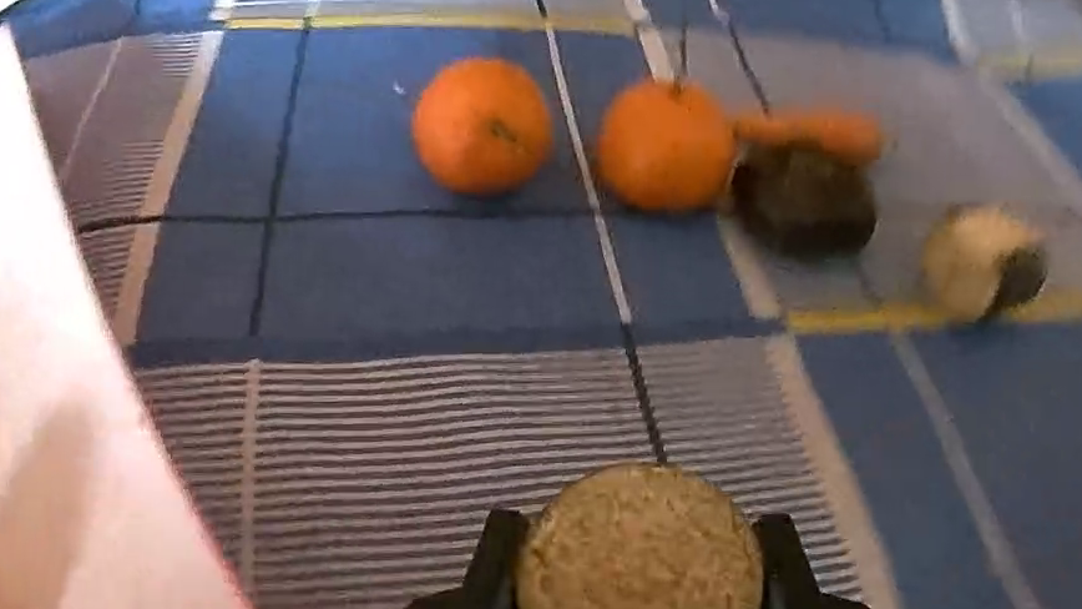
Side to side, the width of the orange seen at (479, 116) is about 4 centimetres.
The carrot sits 25 centimetres from the camera.
